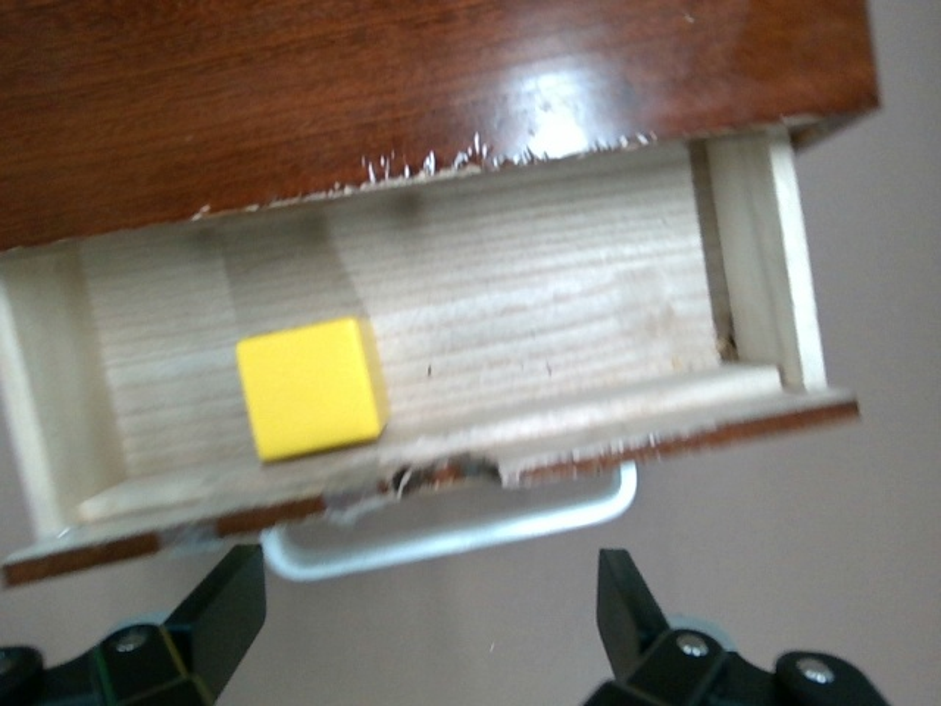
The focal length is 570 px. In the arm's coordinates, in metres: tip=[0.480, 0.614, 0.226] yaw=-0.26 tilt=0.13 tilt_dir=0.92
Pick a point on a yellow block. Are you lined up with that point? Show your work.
Yellow block: at (312, 378)
Where the gripper would land: (438, 491)
Offset right in the image ≈ -0.048 m
Offset up in the image ≈ 0.050 m
Image right, in the arm's axes = (cos(yaw), sin(yaw)) = (cos(-0.26), sin(-0.26)) = (0.966, -0.257)
Image up, in the arm's axes = (-sin(yaw), cos(yaw)) = (0.257, 0.966)
Move = offset right × image right + offset up × image up = -0.048 × (0.966, -0.257) + 0.050 × (0.257, 0.966) = (-0.034, 0.061) m
Goal = tip + move = (0.480, 0.614) + (-0.034, 0.061) = (0.446, 0.675) m
Length of the move = √((-0.034)² + 0.061²) = 0.070 m
Lined up (within 0.02 m)? 0.070 ≥ 0.02, so no
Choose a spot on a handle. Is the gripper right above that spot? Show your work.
Handle: at (296, 562)
Where the gripper would land: (438, 491)
Offset right in the image ≈ -0.060 m
Offset up in the image ≈ -0.027 m
Image right, in the arm's axes = (cos(yaw), sin(yaw)) = (cos(-0.26), sin(-0.26)) = (0.966, -0.257)
Image up, in the arm's axes = (-sin(yaw), cos(yaw)) = (0.257, 0.966)
Move = offset right × image right + offset up × image up = -0.060 × (0.966, -0.257) + (-0.027) × (0.257, 0.966) = (-0.065, -0.011) m
Goal = tip + move = (0.480, 0.614) + (-0.065, -0.011) = (0.415, 0.603) m
Length of the move = √((-0.065)² + (-0.011)²) = 0.066 m
Lined up (within 0.02 m)? 0.066 ≥ 0.02, so no
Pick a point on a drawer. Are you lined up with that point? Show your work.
Drawer: at (582, 315)
Where the gripper would land: (438, 491)
Offset right in the image ≈ 0.070 m
Offset up in the image ≈ 0.079 m
Image right, in the arm's axes = (cos(yaw), sin(yaw)) = (cos(-0.26), sin(-0.26)) = (0.966, -0.257)
Image up, in the arm's axes = (-sin(yaw), cos(yaw)) = (0.257, 0.966)
Move = offset right × image right + offset up × image up = 0.070 × (0.966, -0.257) + 0.079 × (0.257, 0.966) = (0.088, 0.058) m
Goal = tip + move = (0.480, 0.614) + (0.088, 0.058) = (0.568, 0.672) m
Length of the move = √(0.088² + 0.058²) = 0.105 m
Lined up (within 0.02 m)? 0.105 ≥ 0.02, so no
